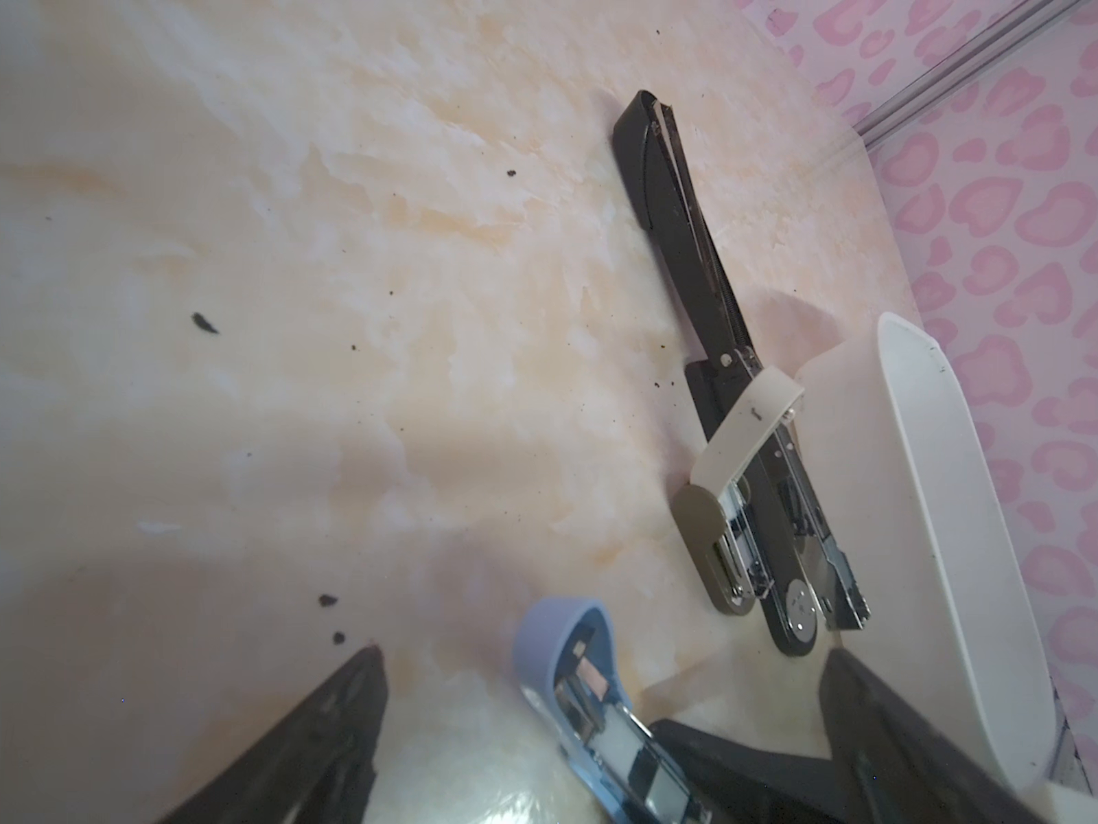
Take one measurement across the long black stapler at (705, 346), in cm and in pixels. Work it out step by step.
Actual size ≈ 28.3 cm
Edges: (632, 102), (798, 655)
Apparent size = √((798 - 632)² + (655 - 102)²) = 577 px
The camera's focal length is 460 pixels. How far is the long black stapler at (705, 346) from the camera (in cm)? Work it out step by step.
Depth = focal length · actual size / apparent size = 460 · 28.3 / 577 = 22.6 cm
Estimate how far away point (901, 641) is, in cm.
23.9
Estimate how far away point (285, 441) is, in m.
0.124
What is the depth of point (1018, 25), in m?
0.570
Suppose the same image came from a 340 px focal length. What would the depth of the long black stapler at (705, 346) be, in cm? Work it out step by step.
Depth = focal length · actual size / apparent size = 340 · 28.3 / 577 = 16.7 cm
